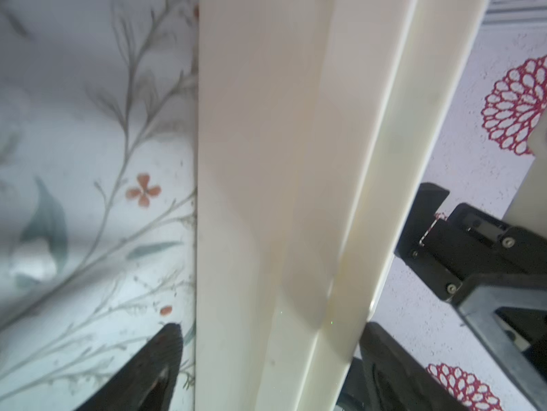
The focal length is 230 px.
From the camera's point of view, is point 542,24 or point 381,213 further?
point 542,24

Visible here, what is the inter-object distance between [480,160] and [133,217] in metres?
0.735

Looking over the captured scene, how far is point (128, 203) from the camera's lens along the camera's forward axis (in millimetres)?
98

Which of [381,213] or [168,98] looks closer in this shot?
[381,213]

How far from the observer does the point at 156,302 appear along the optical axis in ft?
0.411

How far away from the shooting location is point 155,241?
4.47 inches

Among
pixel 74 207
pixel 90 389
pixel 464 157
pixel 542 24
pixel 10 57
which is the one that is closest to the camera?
pixel 10 57

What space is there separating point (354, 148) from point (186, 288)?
12.4 cm

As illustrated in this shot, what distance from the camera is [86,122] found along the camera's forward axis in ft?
0.261

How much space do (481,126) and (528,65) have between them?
134 mm

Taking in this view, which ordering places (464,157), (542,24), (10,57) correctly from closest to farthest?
(10,57), (542,24), (464,157)

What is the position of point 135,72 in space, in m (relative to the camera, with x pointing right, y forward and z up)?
(-0.052, 0.087, 0.047)

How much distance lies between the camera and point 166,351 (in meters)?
0.078

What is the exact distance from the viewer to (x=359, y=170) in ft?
0.211

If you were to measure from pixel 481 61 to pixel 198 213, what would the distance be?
754mm

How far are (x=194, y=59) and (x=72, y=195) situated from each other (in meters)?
0.071

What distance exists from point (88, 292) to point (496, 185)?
76.0cm

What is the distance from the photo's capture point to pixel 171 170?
11.0 cm

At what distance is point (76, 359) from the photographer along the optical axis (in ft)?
0.325

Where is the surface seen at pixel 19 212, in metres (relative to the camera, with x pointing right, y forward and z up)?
(-0.079, 0.073, -0.002)

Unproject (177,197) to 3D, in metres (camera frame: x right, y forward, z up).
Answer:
(-0.048, 0.117, 0.004)

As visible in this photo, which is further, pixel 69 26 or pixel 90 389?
pixel 90 389

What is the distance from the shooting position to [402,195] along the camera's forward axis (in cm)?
6.4
